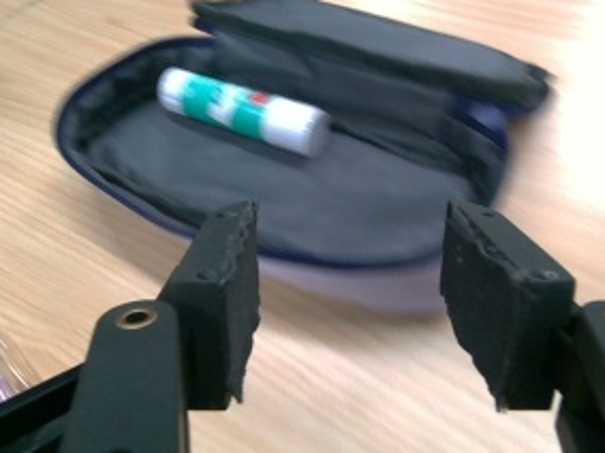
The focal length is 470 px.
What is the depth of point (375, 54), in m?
0.227
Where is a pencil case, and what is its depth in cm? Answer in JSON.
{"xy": [420, 90], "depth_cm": 22.5}
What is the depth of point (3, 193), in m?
0.268
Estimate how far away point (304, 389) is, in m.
0.185
